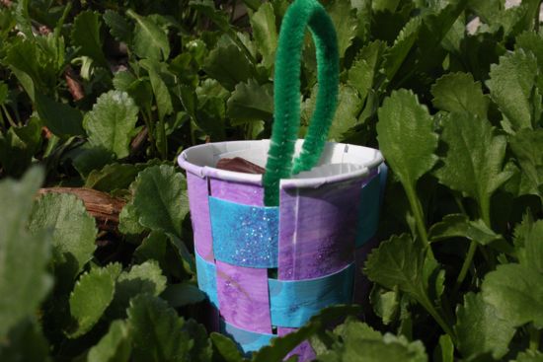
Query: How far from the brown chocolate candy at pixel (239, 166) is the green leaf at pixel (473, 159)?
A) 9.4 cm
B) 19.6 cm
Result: A
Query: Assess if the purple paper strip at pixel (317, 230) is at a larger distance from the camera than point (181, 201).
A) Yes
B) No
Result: B
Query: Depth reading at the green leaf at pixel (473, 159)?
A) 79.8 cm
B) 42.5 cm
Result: B
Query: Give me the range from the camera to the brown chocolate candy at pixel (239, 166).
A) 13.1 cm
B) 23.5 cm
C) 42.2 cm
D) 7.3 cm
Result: C
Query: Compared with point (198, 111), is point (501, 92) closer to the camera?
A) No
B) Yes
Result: B
